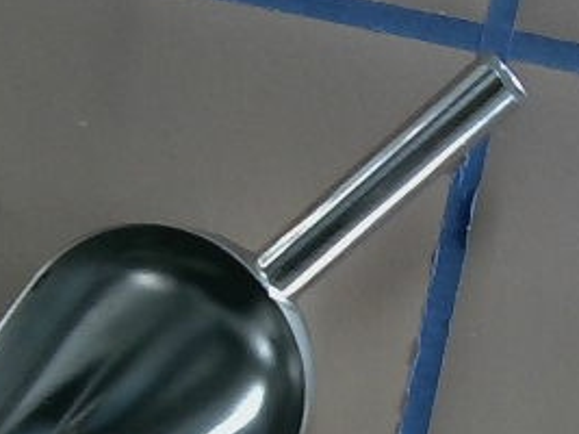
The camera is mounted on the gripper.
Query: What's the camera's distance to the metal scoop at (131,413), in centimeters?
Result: The depth is 32.1 centimeters.
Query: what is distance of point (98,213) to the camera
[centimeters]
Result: 35.9 centimeters.
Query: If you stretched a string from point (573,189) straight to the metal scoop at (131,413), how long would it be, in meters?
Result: Just about 0.163 meters.
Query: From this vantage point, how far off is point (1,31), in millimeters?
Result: Point (1,31) sits about 369 millimeters away.
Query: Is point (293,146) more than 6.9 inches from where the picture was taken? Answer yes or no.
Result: Yes.
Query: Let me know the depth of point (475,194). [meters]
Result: I'd say 0.340 meters.
